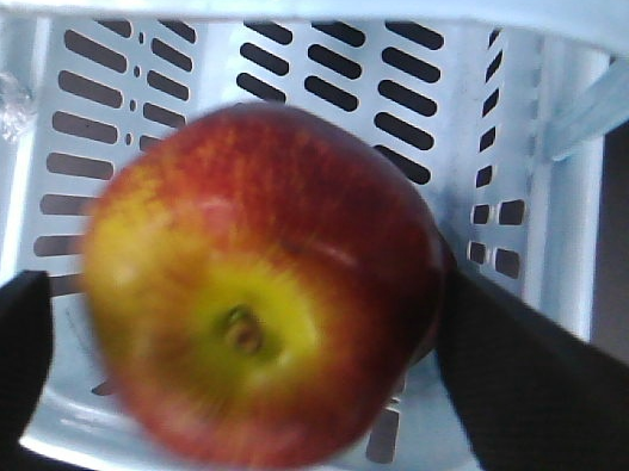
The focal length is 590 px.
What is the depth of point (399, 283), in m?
0.11
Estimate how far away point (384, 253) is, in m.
0.11
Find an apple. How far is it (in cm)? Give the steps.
Position in the image: (265, 285)
Edge pixels: (153, 438), (349, 135)
Apparent size = sqrt((349 - 153)^2 + (438 - 135)^2) = 361 px
Real size ≈ 6.9 cm
Depth = focal length * real size / apparent size = 590 * 6.9 / 361 = 11.3 cm
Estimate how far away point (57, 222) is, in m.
0.23
